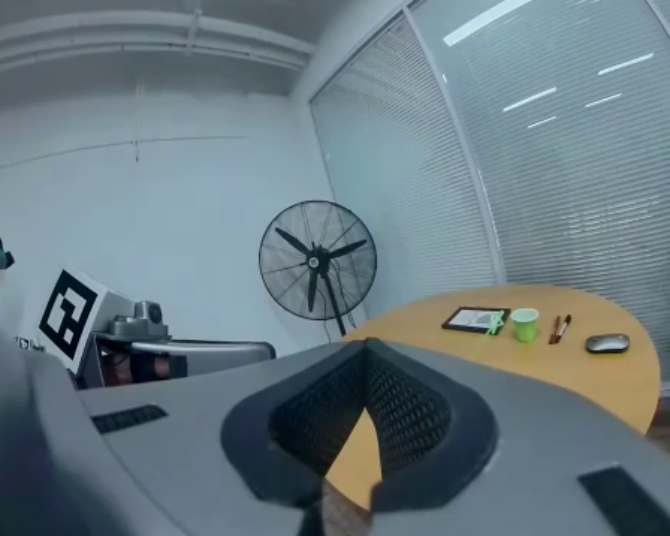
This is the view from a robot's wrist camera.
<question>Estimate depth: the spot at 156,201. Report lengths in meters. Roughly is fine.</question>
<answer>1.3</answer>
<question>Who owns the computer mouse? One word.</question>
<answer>Unknown</answer>
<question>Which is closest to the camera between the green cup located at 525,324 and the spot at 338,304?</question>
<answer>green cup located at 525,324</answer>
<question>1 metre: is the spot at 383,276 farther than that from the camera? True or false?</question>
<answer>true</answer>
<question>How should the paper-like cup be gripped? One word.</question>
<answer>Gently</answer>
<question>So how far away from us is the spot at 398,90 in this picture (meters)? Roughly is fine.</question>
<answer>1.0</answer>
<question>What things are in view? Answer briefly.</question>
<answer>Fan, table, cup, pens, mouse, framed item, gripper</answer>
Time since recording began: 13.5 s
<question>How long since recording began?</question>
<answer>13.5 s</answer>
